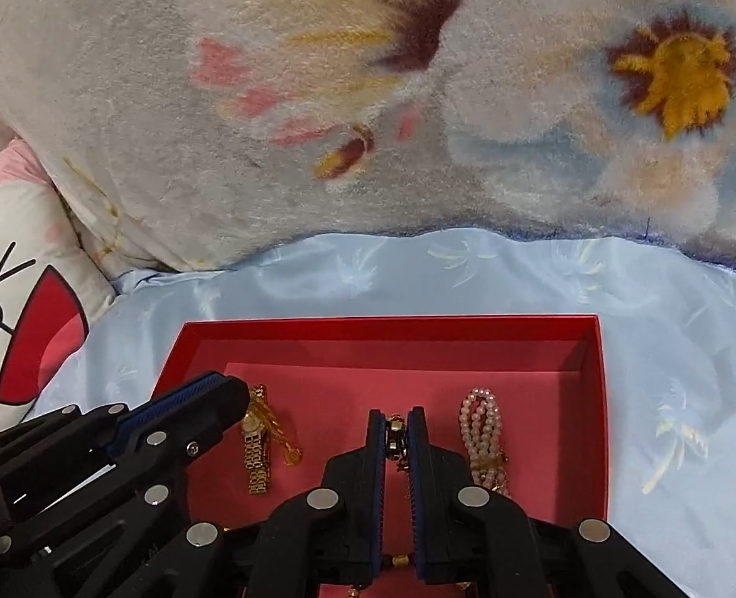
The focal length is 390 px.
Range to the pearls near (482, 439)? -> 16.4 cm
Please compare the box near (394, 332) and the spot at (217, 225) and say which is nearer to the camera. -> the box near (394, 332)
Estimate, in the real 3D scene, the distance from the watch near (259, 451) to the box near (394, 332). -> 10.6 cm
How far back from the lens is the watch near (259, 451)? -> 20.6 cm
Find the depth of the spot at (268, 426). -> 21.7 cm
